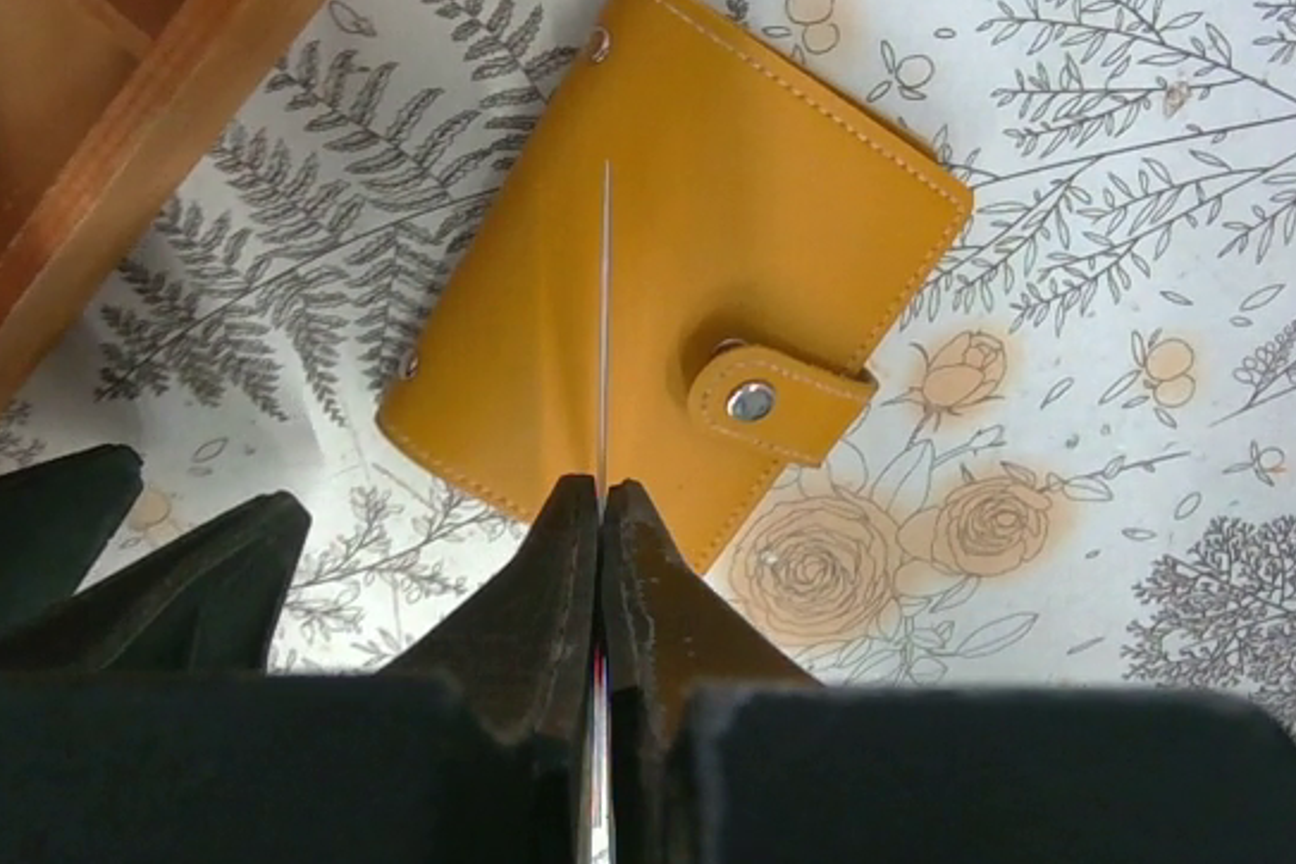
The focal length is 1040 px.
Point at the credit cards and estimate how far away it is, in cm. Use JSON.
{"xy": [602, 316], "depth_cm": 19.9}
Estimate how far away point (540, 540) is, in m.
0.116
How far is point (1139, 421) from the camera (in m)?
0.226
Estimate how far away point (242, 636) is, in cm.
19.2
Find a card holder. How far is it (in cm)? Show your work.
Pixel: (710, 304)
Edges: (498, 197), (865, 406)
Apparent size = sqrt((865 - 498)^2 + (406 - 197)^2) = 422 px
Real size ≈ 8.2 cm
Depth = focal length * real size / apparent size = 1040 * 8.2 / 422 = 20.2 cm
